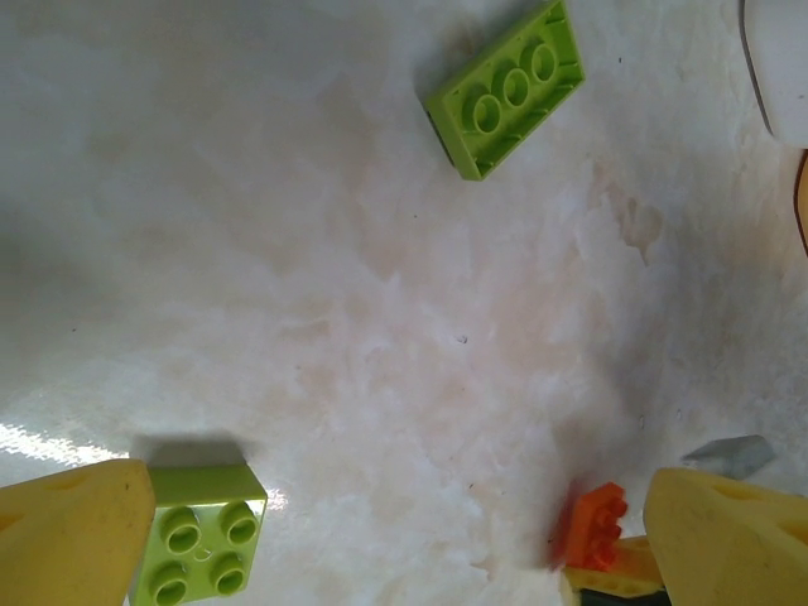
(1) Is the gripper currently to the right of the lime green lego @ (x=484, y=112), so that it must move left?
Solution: no
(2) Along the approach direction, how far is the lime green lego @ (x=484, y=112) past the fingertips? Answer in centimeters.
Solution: 11.3
